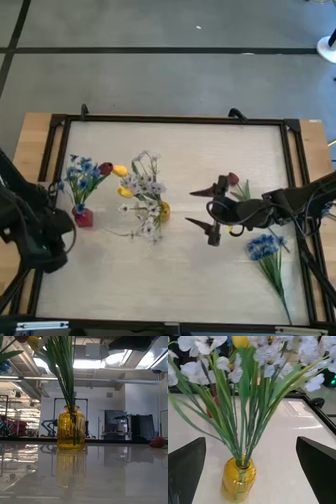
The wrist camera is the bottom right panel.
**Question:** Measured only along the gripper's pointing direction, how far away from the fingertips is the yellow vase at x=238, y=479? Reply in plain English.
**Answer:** The axial distance from the jaws to the yellow vase at x=238, y=479 is 11.2cm.

